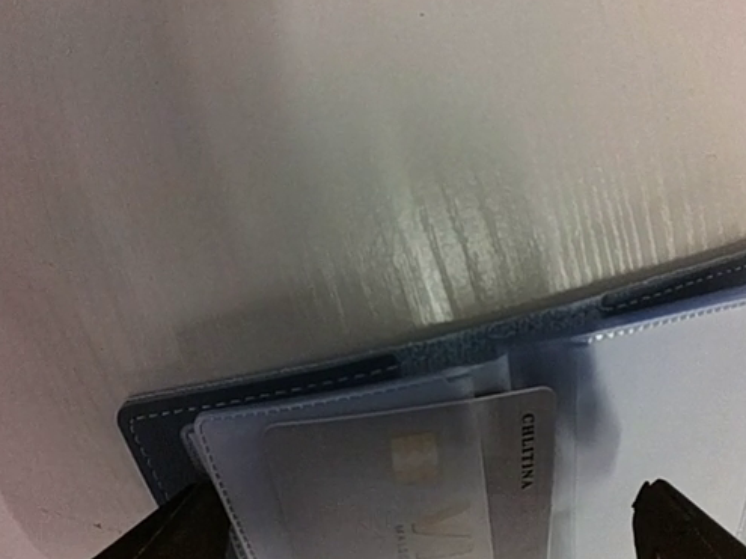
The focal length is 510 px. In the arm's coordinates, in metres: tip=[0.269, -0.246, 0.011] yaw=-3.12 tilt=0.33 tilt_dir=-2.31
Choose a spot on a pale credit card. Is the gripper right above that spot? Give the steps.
Pale credit card: at (382, 493)
Going straight down, the gripper lands at: (423, 518)
Offset right in the picture: about -0.008 m
Offset up in the picture: about 0.007 m
Picture right, in the arm's axes = (cos(yaw), sin(yaw)) = (cos(-3.12), sin(-3.12)) = (-1.000, -0.022)
Picture up, in the arm's axes = (-sin(yaw), cos(yaw)) = (0.022, -1.000)
Move = offset right * picture right + offset up * picture up = -0.008 * (-1.000, -0.022) + 0.007 * (0.022, -1.000) = (0.008, -0.007) m
New position = tip + move = (0.269, -0.246) + (0.008, -0.007) = (0.277, -0.253) m
Length of the move = sqrt(0.008^2 + (-0.007)^2) = 0.011 m
Lined up (within 0.02 m)? 0.011 < 0.02, so yes
